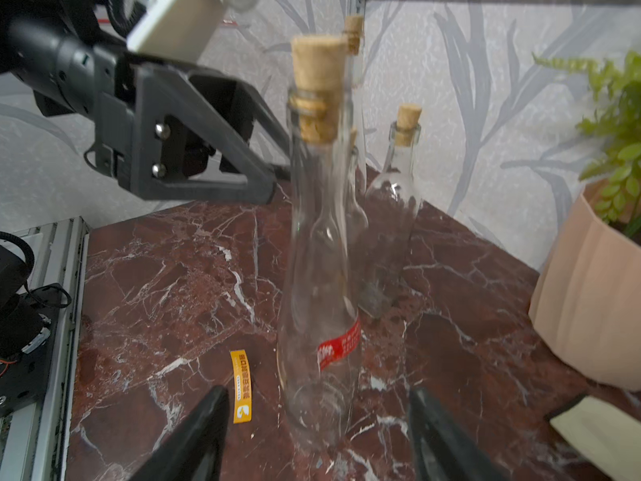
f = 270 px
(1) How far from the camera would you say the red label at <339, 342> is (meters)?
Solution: 0.184 m
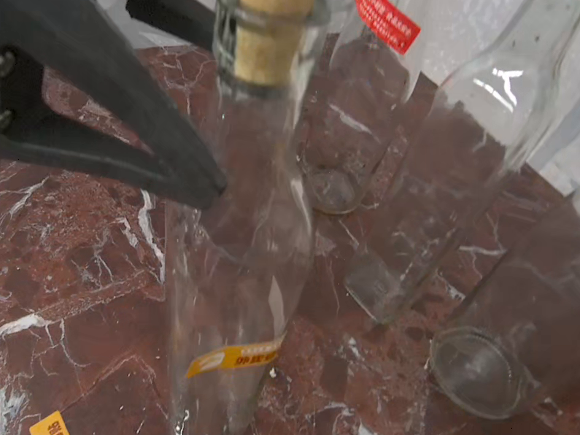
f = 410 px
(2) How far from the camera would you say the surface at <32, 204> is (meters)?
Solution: 0.362 m
